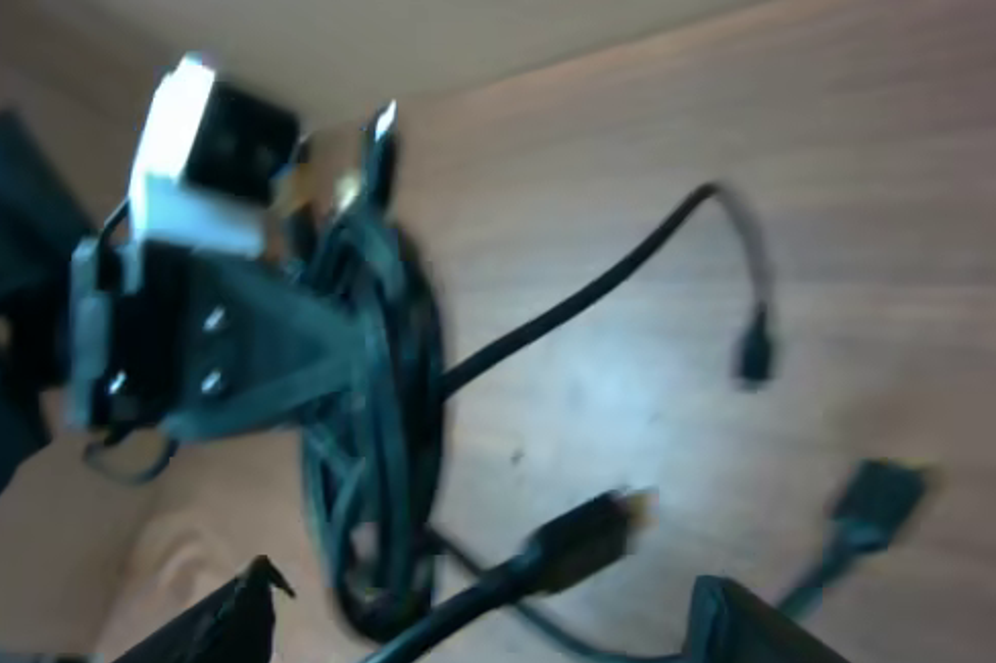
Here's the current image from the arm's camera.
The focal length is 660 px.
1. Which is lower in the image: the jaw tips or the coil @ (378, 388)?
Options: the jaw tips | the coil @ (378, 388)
the jaw tips
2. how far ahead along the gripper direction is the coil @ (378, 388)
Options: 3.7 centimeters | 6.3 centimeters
6.3 centimeters
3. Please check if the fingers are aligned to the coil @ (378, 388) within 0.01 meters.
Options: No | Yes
No
